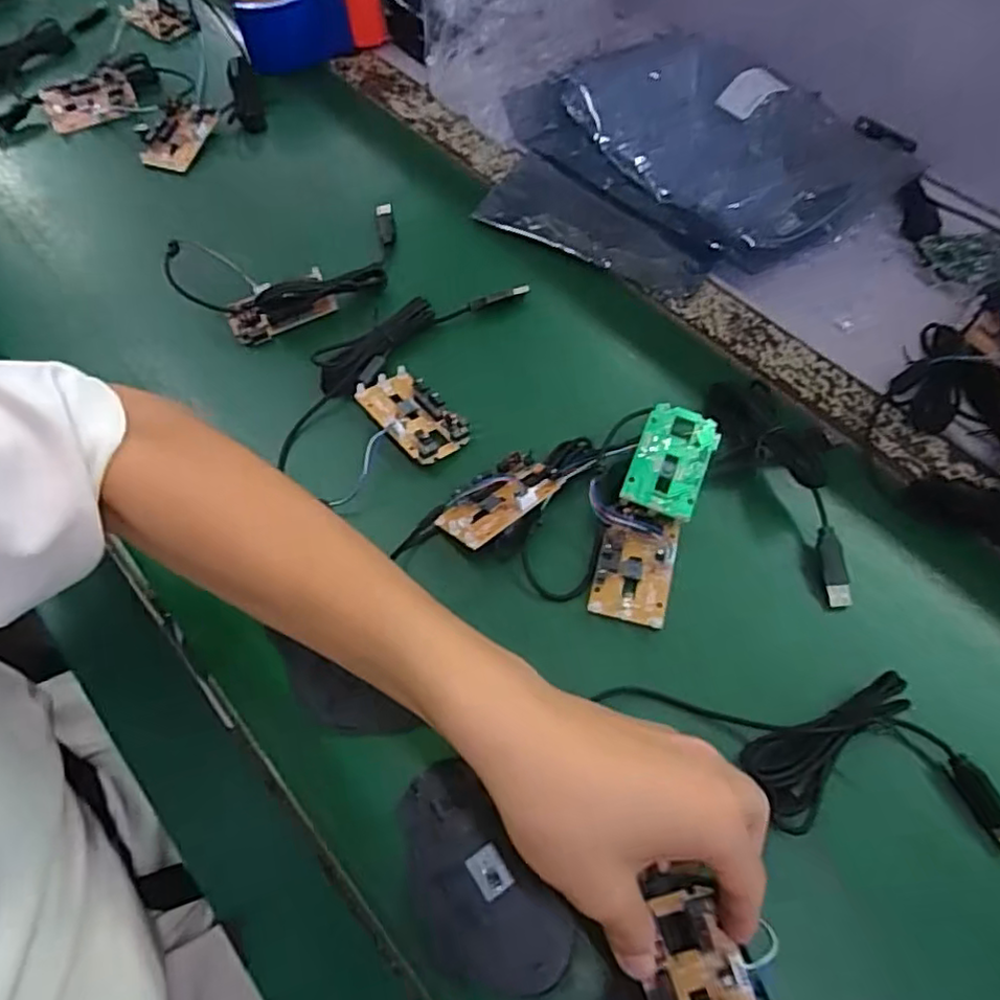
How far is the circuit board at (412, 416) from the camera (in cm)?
46.3
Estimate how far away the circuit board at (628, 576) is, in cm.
40.8
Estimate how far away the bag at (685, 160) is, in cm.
56.4
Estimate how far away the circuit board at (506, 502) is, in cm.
41.7
